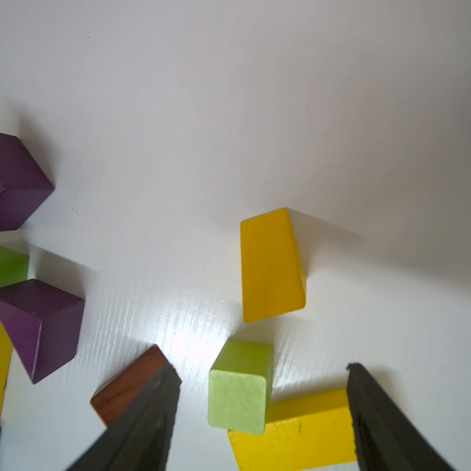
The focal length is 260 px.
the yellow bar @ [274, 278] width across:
3.0 cm
